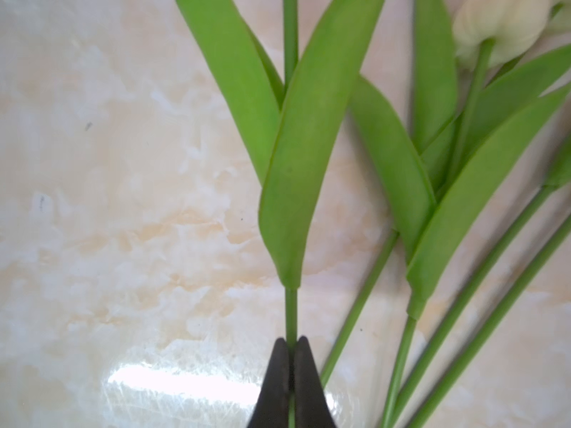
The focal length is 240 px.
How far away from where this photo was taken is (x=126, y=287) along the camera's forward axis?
136 mm

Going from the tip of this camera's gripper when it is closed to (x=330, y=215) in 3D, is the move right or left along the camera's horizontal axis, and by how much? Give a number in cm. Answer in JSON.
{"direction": "right", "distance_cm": 2.4}

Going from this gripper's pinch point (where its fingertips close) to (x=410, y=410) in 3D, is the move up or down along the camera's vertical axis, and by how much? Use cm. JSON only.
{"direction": "down", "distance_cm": 5.1}

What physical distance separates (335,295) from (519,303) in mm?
100

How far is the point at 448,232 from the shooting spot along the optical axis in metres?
0.11

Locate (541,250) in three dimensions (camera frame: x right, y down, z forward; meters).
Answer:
(0.135, 0.018, 0.123)

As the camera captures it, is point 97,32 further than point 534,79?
Yes

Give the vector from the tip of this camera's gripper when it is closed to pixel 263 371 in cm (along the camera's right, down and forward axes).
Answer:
(-1.3, 3.1, 3.9)

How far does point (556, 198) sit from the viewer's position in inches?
4.91

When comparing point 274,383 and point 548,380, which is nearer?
point 274,383

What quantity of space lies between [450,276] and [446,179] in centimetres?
5.1

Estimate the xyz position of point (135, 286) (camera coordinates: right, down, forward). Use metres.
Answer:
(-0.084, 0.038, 0.135)

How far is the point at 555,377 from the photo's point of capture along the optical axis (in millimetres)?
128

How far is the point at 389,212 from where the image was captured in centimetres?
12.9

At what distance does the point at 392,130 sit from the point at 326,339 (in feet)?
0.35

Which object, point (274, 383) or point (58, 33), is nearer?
point (274, 383)

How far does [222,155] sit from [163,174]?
1.34 inches

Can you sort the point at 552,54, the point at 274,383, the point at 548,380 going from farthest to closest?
the point at 548,380
the point at 552,54
the point at 274,383

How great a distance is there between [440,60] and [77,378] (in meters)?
0.25

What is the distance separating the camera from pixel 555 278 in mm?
126

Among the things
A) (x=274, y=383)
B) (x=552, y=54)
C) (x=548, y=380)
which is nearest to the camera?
(x=274, y=383)

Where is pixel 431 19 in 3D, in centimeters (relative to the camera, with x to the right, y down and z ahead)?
(7.1, -8.9, 11.6)

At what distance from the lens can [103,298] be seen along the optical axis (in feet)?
0.45

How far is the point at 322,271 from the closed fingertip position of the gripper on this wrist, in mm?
47

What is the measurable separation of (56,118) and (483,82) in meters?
0.22

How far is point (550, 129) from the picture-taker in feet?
0.41

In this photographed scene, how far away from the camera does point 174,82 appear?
132mm
